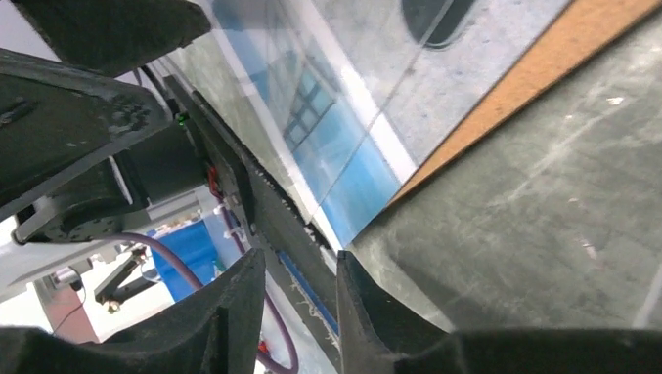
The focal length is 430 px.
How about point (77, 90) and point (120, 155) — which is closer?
point (77, 90)

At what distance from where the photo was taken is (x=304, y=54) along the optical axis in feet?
0.436

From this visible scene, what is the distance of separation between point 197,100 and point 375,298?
30.7cm

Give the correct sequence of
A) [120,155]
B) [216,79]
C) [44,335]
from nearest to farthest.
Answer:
[44,335], [216,79], [120,155]

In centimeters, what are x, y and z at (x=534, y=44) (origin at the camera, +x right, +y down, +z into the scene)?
(3.0, -2.1, 6.4)

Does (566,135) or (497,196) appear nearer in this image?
(566,135)

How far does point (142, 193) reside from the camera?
33.7cm

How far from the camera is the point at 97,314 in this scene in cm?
119.2

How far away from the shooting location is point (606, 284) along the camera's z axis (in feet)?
0.247

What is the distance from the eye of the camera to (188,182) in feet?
1.176

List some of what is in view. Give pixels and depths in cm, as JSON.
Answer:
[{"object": "backing board", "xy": [559, 59], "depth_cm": 6.2}]

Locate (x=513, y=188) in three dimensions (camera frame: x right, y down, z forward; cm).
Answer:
(3.6, 0.0, 8.6)

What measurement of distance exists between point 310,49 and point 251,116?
0.381 ft

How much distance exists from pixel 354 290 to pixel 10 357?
0.076 metres

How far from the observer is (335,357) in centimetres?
26.4

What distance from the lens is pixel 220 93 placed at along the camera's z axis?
0.936 feet

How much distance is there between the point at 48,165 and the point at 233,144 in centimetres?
17.4

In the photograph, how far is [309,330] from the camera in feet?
0.993
